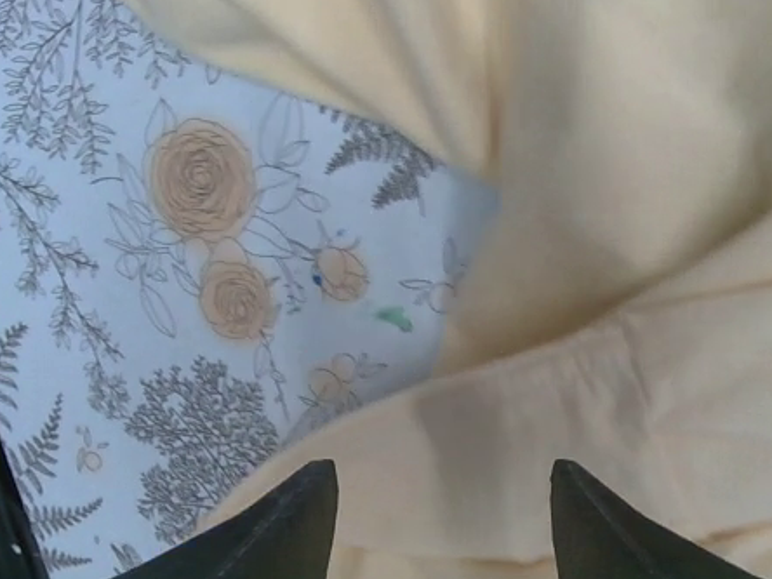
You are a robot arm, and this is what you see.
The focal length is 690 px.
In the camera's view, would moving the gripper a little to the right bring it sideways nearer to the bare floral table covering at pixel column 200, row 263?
No
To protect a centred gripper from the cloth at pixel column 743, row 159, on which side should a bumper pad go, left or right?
Right
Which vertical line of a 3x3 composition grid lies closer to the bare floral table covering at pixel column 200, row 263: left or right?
Left
